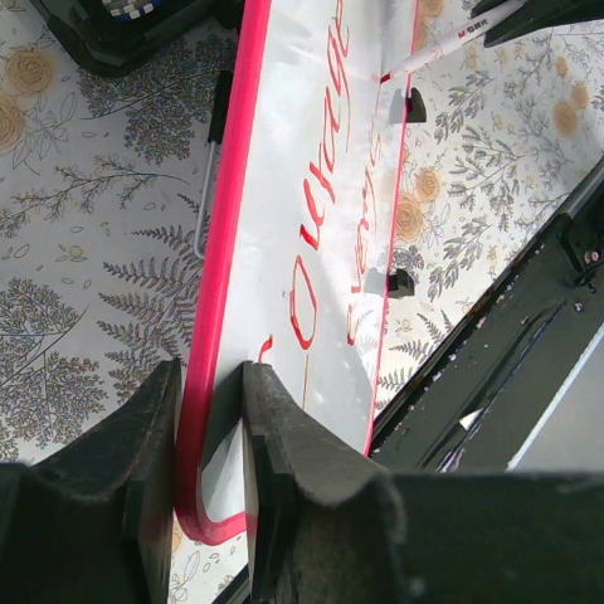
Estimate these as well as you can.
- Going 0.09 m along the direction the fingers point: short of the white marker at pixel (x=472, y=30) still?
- yes
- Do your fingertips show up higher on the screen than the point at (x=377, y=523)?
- Yes.
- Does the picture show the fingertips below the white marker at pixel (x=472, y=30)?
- Yes.
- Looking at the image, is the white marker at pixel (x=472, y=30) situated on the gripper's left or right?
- It's right for the white marker at pixel (x=472, y=30).
